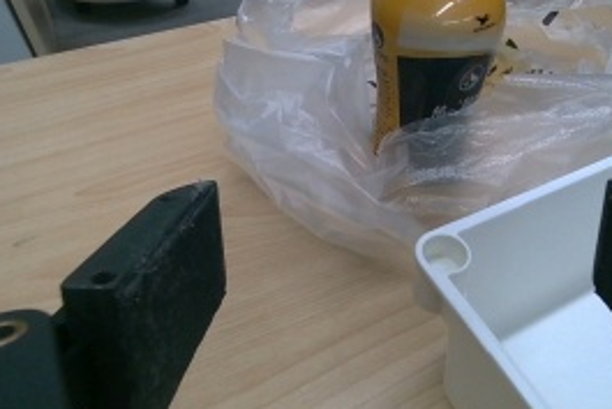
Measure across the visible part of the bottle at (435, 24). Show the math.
Physical size ≈ 5.4 cm
Edges: (373, 27), (504, 22)
Size in the image = √((504 − 373)² + (27 − 22)²) = 131 px
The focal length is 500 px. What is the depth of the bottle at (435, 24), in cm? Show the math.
Distance = focal length × physical size / size in the image = 500 × 5.4 / 131 = 20.6 cm
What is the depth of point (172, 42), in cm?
43.0
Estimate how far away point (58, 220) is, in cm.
28.3
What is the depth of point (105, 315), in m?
0.064
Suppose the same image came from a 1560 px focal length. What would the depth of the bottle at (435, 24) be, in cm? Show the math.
Distance = focal length × physical size / size in the image = 1560 × 5.4 / 131 = 64.3 cm
